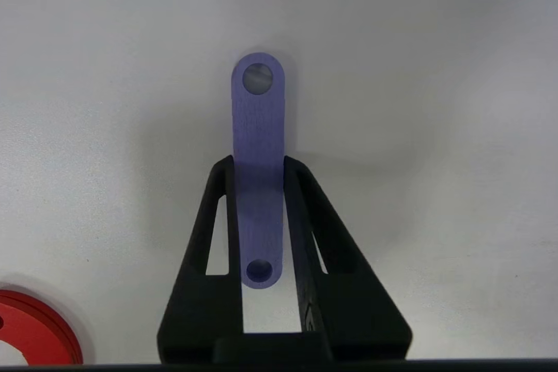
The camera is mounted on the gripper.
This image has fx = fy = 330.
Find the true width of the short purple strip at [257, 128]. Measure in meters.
0.016 meters

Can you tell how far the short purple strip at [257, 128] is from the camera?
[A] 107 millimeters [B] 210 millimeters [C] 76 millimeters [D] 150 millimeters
A

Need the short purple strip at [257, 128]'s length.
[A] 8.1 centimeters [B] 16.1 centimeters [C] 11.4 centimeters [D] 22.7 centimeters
A

